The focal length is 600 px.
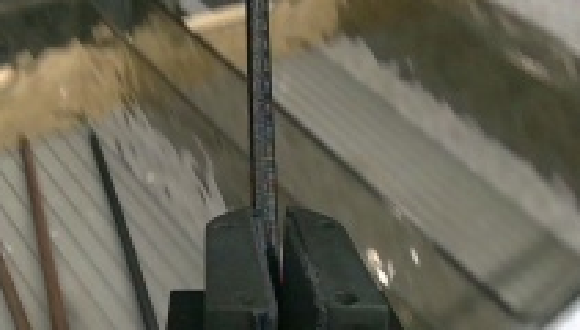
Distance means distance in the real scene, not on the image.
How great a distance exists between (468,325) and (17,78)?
244mm

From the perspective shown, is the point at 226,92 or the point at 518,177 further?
the point at 518,177

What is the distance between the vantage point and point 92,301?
25.4 cm

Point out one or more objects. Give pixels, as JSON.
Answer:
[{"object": "black chopstick", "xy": [262, 97]}]

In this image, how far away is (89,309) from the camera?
0.25 meters

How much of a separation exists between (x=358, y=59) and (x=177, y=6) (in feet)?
0.45

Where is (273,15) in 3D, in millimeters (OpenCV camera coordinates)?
(-13, -102, 422)

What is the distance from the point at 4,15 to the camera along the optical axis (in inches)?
10.89

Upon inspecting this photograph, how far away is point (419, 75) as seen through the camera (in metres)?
0.40

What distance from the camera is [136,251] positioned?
279mm

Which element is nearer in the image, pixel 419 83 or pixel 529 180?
pixel 529 180

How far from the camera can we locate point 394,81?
41.3 cm

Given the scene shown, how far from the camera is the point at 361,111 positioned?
1.326 ft

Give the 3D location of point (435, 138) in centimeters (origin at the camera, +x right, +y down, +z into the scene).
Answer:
(9.1, -1.6, 39.8)

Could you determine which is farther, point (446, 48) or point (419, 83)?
point (419, 83)

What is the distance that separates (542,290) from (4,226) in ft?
0.91

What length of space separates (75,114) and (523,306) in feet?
0.86

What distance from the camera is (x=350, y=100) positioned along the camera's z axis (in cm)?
41.0
